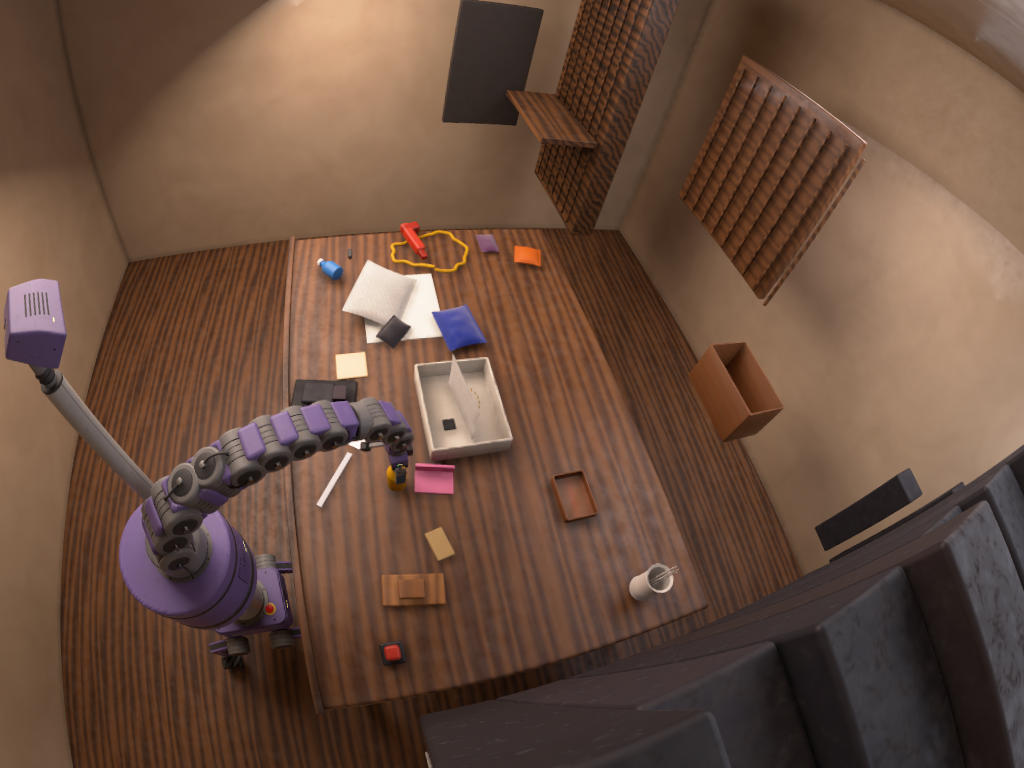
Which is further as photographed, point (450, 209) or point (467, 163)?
point (450, 209)

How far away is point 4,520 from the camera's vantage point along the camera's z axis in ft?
3.96

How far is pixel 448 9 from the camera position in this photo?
85.60 inches

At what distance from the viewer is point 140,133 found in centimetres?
209.5

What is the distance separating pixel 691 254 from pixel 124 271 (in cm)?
415.1

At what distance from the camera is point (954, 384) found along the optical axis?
1.49 metres

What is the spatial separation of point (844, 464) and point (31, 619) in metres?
4.07

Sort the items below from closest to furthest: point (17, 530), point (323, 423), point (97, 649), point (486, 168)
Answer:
point (323, 423)
point (17, 530)
point (97, 649)
point (486, 168)

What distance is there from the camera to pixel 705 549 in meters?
2.41

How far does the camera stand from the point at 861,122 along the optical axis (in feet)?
5.57

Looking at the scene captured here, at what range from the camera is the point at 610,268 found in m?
3.67

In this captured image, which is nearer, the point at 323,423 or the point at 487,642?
the point at 323,423

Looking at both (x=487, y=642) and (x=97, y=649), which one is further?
(x=97, y=649)

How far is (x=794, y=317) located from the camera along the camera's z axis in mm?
2391

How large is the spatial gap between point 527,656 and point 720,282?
258.7cm

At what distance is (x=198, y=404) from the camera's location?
7.561 feet

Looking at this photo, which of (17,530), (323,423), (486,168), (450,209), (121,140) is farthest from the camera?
(450,209)

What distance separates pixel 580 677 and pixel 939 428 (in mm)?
1884

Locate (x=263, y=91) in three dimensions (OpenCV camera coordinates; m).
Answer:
(-1.469, -1.729, 2.241)

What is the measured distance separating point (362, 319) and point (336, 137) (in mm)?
1588

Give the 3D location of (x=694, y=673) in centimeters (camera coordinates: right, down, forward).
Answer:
(23.0, 36.6, 50.7)

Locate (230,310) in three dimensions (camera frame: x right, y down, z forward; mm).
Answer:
(-1799, -470, 2718)

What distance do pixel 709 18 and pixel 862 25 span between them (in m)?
1.25
